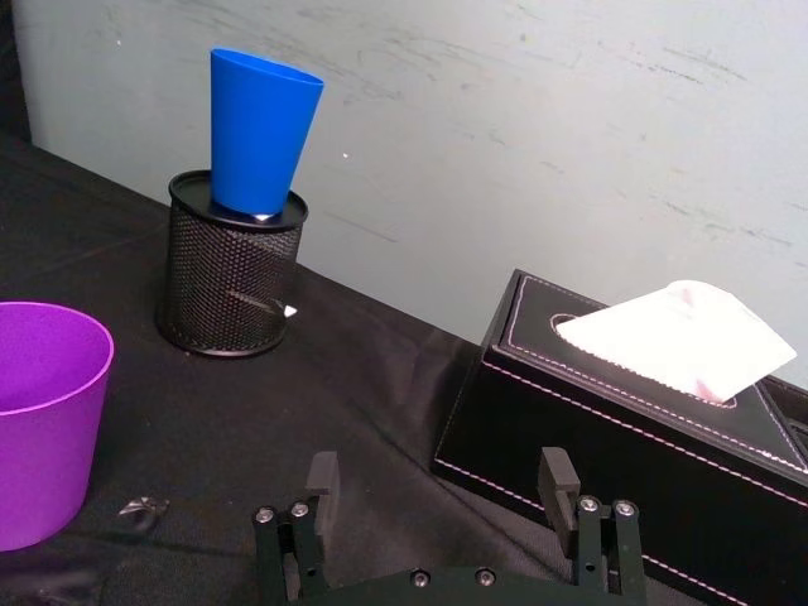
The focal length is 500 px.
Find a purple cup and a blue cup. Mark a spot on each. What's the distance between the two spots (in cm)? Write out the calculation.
Purple cup: pixel (57, 350), depth ≈ 20.0 cm
Blue cup: pixel (265, 100), depth ≈ 25.8 cm
Offset across the image ≈ 14.3 cm
Depth offset = 25.8 − 20.0 = 5.8 cm
Straight-line distance = √(offset across the image² + depth offset²) = √(14.3² + 5.8²) = 15.4 cm
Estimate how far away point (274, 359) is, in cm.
33.6
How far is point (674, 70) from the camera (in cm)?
52.8
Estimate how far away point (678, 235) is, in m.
0.587
